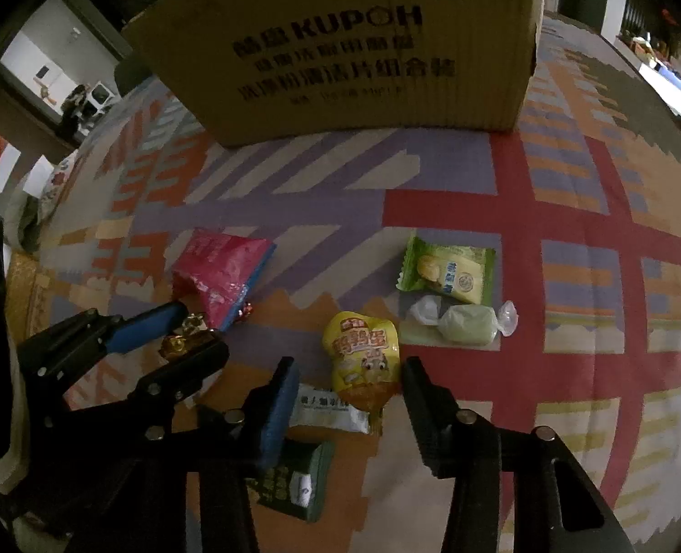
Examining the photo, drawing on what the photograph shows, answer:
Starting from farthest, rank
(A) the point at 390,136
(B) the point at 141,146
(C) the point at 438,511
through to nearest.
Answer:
(B) the point at 141,146
(A) the point at 390,136
(C) the point at 438,511

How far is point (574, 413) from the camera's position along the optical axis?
0.093 metres

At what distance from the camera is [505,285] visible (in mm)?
126

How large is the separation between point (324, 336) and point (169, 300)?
0.135 metres

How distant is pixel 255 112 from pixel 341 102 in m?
0.063

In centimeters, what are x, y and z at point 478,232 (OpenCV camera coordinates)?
(7.5, -2.4, 13.8)

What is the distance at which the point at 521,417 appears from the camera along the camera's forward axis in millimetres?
104

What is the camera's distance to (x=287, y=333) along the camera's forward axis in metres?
0.150

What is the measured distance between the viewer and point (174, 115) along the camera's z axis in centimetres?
29.5

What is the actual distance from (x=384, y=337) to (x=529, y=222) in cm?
10.5

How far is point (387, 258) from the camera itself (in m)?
0.148

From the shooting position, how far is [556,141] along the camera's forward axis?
13.9 centimetres

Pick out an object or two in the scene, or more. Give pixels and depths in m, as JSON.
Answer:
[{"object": "yellow snack pouch", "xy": [364, 362], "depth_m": 0.118}, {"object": "dark green packet", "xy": [291, 480], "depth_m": 0.113}, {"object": "cardboard box", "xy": [346, 57], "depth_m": 0.119}, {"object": "pale green wrapped candy", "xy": [469, 323], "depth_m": 0.116}, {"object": "white sachet", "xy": [328, 412], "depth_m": 0.123}, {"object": "gold-wrapped candy", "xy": [182, 339], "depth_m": 0.145}]

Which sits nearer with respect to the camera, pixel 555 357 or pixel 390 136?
pixel 555 357

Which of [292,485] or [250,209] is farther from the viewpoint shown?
[250,209]

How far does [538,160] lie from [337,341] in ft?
0.559

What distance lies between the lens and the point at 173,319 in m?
0.150

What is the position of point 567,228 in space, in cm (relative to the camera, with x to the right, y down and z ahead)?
(13.3, -3.0, 12.3)
